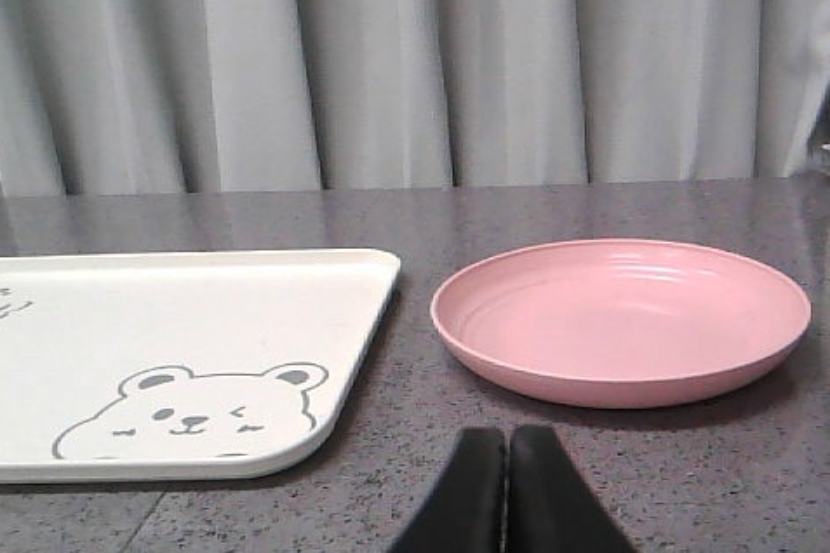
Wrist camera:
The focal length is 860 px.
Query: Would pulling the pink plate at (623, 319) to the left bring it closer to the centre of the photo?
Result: Yes.
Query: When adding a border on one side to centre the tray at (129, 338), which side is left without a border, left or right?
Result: Right.
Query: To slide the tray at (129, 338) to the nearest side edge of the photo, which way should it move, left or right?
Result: Left.
